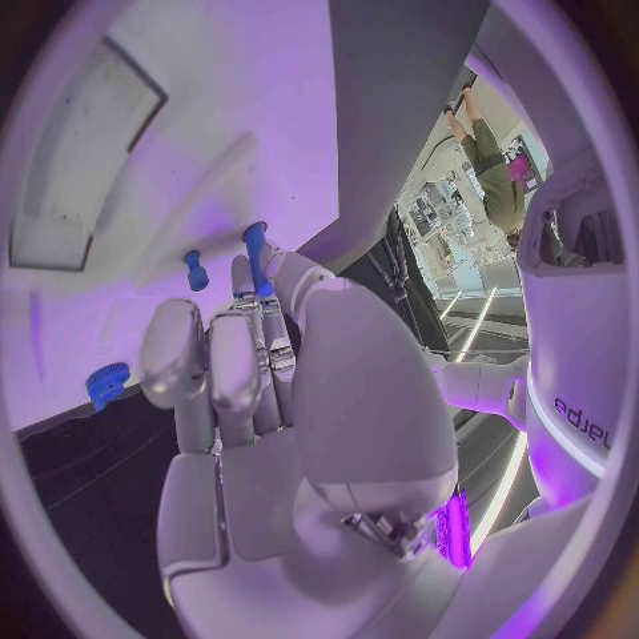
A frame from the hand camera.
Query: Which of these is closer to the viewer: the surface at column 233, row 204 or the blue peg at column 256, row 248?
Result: surface at column 233, row 204
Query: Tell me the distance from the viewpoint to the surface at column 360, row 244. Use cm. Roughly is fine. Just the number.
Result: 45
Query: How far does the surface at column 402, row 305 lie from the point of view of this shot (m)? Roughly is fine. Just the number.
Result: 0.64
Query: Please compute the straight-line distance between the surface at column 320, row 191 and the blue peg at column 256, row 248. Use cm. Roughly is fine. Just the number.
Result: 7
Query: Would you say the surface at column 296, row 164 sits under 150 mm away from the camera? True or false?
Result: true
